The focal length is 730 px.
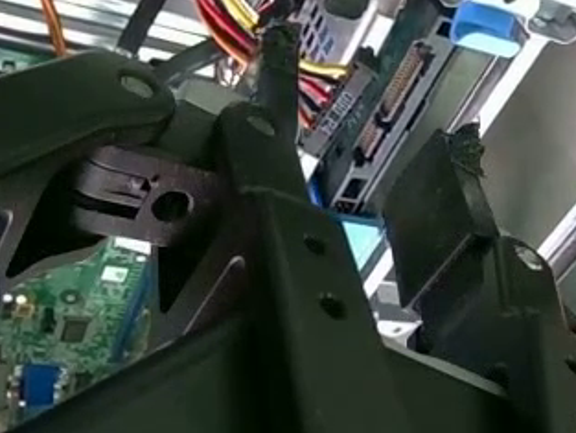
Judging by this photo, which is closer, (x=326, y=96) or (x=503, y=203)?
(x=326, y=96)

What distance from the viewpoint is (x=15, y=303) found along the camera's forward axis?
1.366 feet

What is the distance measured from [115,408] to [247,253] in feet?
0.091

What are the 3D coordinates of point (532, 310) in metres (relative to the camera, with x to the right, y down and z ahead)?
(0.036, 0.014, 0.108)

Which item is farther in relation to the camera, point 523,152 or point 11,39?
point 11,39

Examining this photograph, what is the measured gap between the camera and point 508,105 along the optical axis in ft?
0.920

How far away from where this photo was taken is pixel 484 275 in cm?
11.5

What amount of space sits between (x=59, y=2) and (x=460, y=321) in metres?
0.260

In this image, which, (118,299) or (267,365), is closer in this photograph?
(267,365)

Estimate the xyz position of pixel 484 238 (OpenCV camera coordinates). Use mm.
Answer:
(33, 4, 123)

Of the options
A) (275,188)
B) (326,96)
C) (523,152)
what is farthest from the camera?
(523,152)

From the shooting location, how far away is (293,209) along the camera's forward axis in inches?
3.68

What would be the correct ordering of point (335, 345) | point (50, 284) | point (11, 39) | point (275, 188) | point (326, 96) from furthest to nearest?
1. point (50, 284)
2. point (11, 39)
3. point (326, 96)
4. point (275, 188)
5. point (335, 345)

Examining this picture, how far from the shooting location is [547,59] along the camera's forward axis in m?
0.262

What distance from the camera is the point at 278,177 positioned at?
0.102 metres

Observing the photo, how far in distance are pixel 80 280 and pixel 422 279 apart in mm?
321

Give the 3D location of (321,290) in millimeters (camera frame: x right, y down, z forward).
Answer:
(4, 8, 83)

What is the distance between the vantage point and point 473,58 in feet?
0.609

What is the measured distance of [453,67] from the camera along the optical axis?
187 mm

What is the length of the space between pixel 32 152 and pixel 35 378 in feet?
1.342

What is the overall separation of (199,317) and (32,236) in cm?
2.5

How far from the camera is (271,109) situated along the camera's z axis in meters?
0.120

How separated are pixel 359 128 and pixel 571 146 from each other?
90mm
